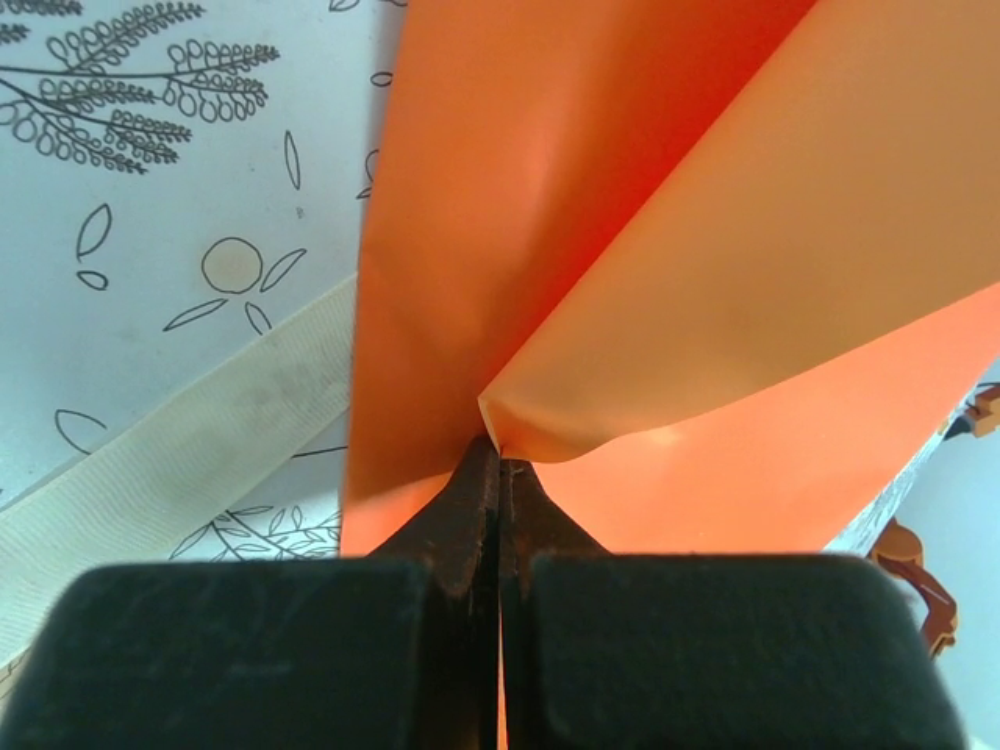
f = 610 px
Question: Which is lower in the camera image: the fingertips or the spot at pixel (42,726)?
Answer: the spot at pixel (42,726)

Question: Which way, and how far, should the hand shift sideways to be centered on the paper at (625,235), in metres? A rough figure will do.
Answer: 0.03 metres right

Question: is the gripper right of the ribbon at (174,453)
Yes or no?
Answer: yes

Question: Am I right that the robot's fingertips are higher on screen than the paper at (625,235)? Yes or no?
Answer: no

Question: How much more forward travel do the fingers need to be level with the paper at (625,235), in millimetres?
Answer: 24 millimetres

